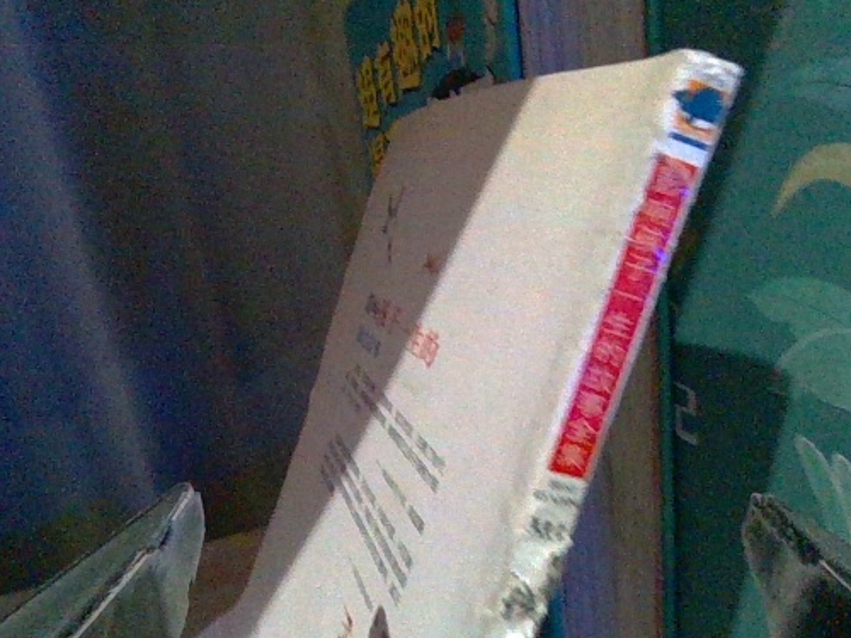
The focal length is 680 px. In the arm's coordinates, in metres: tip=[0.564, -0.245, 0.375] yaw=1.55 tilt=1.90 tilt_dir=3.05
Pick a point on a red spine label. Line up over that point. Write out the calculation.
Red spine label: pixel (642, 264)
Spot straight below the gripper: (484, 607)
Offset right in the picture ~ 0.029 m
Offset up in the picture ~ -0.001 m
Picture right, in the arm's axes = (cos(yaw), sin(yaw)) = (cos(1.55), sin(1.55)) = (0.021, 1.000)
Picture up, in the arm's axes = (-sin(yaw), cos(yaw)) = (-1.000, 0.021)
Move = offset right * picture right + offset up * picture up = 0.029 * (0.021, 1.000) + (-0.001) * (-1.000, 0.021) = (0.002, 0.029) m
Target = tip + move = (0.564, -0.245) + (0.002, 0.029) = (0.566, -0.216) m
Length of the move = sqrt(0.002**2 + 0.029**2) = 0.029 m
Lined up before moving (within 0.02 m)? 0.029 >= 0.02, so no
